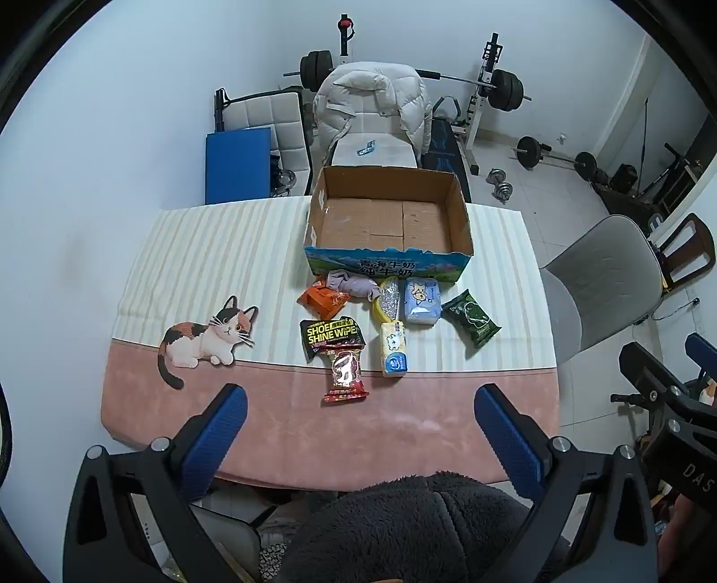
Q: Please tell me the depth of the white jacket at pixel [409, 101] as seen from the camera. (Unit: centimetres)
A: 109.0 cm
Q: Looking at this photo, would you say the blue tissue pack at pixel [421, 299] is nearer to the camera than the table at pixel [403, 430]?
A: nope
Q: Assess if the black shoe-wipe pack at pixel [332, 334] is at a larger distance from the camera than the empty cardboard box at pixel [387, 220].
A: nope
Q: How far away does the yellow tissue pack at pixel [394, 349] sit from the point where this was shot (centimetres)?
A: 47.9 cm
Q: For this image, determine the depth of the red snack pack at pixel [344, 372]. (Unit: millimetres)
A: 503 mm
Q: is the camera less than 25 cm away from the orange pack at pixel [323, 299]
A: nope
